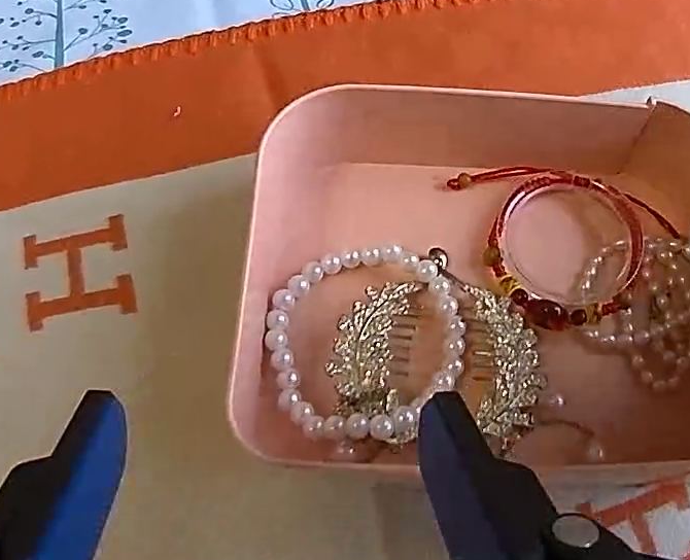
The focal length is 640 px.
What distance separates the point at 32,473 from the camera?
3.40 inches

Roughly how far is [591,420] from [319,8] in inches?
8.96

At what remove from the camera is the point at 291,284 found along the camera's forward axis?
0.225 meters

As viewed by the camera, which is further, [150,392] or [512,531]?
[150,392]

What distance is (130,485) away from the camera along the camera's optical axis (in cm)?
20.3

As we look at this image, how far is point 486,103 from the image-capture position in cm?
21.7

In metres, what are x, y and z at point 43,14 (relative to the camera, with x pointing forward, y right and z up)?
(0.302, -0.165, 0.148)

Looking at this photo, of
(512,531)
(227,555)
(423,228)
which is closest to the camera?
(512,531)

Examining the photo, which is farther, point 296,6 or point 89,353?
point 296,6

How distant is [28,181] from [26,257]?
39 millimetres

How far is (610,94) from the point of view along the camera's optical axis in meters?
0.274

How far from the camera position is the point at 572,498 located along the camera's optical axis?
20.2 centimetres

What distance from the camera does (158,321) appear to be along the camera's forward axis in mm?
228

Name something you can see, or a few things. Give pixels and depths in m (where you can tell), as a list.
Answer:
- silver leaf-shaped hair comb (372, 342): 0.211 m
- red bangle (565, 217)
- pink box (339, 139): 0.237 m
- cream blanket (163, 403): 0.215 m
- white pearl bracelet (288, 360)

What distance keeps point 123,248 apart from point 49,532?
17.8 centimetres

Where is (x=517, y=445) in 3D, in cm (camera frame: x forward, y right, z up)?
(20.5, 5.9, -5.6)

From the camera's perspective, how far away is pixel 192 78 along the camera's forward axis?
0.274 m

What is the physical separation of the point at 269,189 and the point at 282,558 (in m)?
0.123
